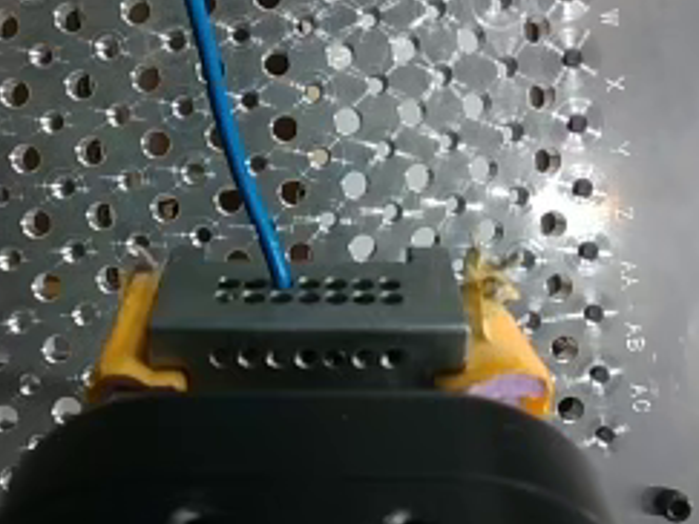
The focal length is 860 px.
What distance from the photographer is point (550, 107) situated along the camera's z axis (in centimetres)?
27.4

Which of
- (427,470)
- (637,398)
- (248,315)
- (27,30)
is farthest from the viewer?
(637,398)

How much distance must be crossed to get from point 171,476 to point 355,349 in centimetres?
4.2

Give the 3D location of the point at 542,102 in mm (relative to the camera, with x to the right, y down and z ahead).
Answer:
(60, -50, 274)

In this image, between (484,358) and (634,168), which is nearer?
(484,358)

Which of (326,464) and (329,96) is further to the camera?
(329,96)

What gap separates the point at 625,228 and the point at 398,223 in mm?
73

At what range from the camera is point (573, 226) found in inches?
11.04

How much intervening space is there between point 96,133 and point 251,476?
0.700 ft

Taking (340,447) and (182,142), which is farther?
(182,142)

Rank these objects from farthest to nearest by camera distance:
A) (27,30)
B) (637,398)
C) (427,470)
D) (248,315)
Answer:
(637,398) → (27,30) → (248,315) → (427,470)

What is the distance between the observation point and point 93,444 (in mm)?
80

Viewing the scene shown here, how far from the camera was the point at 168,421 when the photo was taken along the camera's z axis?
83 mm

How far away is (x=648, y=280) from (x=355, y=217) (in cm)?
9.7

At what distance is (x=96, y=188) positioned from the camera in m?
0.271

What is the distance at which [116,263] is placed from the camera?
0.900ft

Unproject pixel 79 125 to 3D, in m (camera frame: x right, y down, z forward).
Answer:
(-0.086, -0.043, 0.268)

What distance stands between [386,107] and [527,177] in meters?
0.050

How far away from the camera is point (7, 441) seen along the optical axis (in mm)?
279

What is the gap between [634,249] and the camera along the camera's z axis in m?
0.282

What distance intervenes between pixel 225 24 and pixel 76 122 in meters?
0.056

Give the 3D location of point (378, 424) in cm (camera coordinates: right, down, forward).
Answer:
(0.3, 1.6, 8.3)

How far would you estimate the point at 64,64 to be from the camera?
26.6 centimetres
